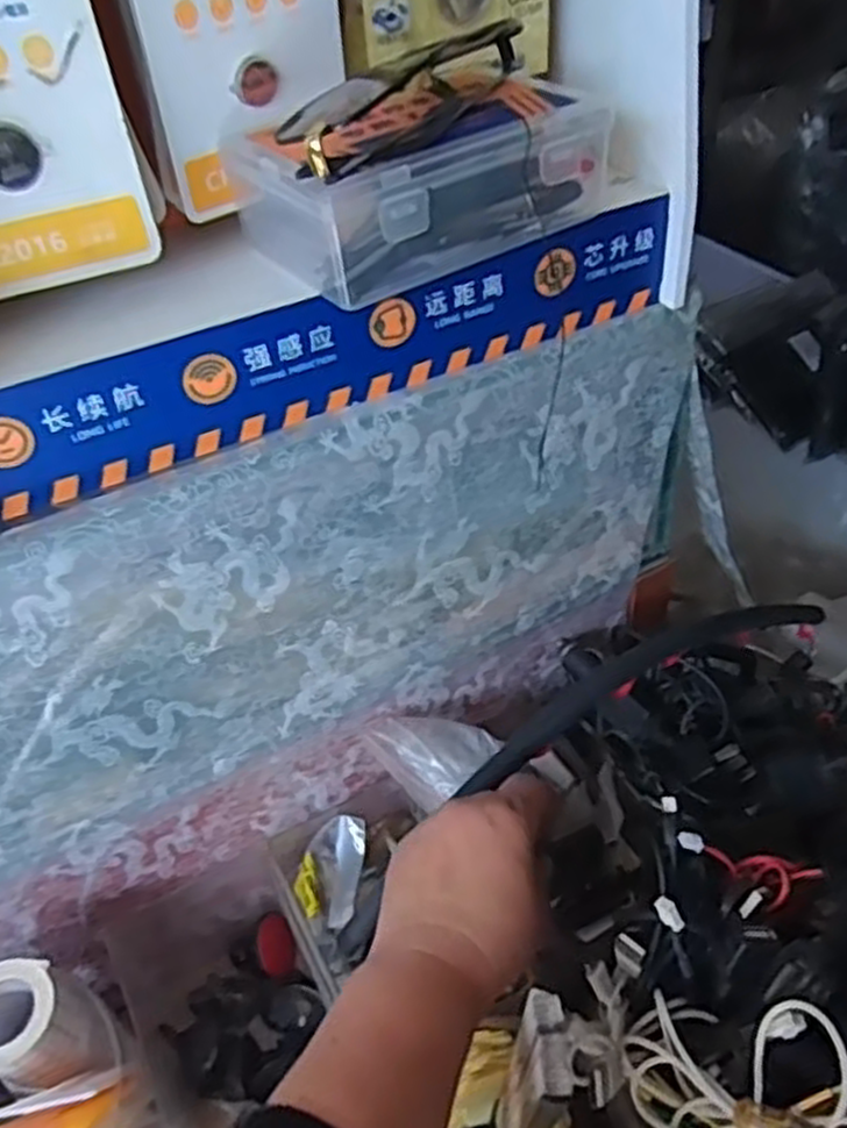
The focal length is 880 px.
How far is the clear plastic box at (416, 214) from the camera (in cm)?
34.3
